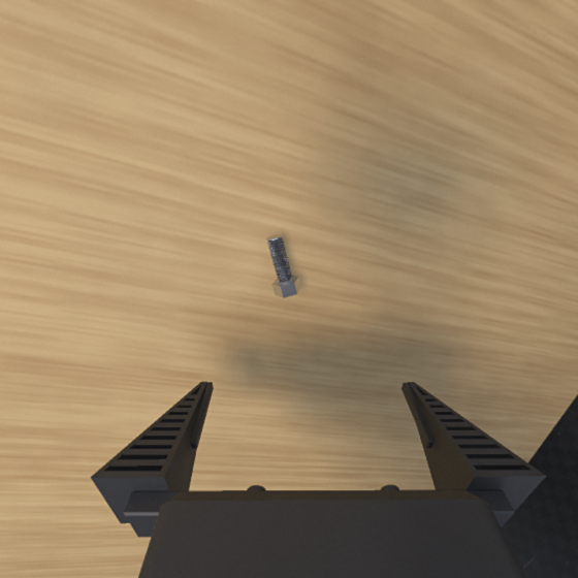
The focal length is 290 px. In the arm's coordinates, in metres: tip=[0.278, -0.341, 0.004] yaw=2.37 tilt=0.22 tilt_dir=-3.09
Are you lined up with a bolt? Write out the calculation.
Bolt: pixel (283, 271)
Where the gripper would land: (290, 332)
Gap right in the image ≈ -0.006 m
Gap up in the image ≈ 0.040 m
Image right, in the arm's axes = (cos(yaw), sin(yaw)) = (cos(2.37), sin(2.37)) = (-0.717, 0.697)
Image up, in the arm's axes = (-sin(yaw), cos(yaw)) = (-0.697, -0.717)
Move = gap right * image right + gap up * image up = -0.006 * (-0.717, 0.697) + 0.040 * (-0.697, -0.717) = (-0.024, -0.033) m
New position = tip + move = (0.278, -0.341) + (-0.024, -0.033) = (0.254, -0.374) m
Length of the move = sqrt((-0.024)^2 + (-0.033)^2) = 0.041 m
Lined up (within 0.02 m)? 0.041 >= 0.02, so no
